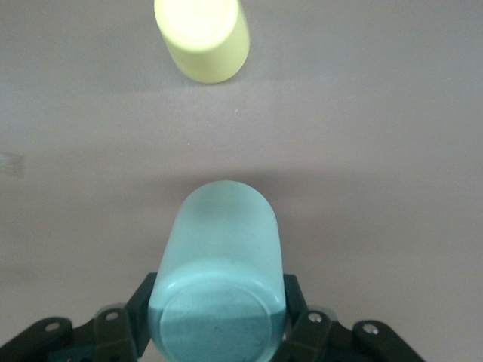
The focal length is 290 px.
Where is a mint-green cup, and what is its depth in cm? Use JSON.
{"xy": [216, 309], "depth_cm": 10.9}
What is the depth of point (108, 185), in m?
0.297
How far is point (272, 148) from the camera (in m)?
0.290
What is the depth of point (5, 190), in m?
0.298
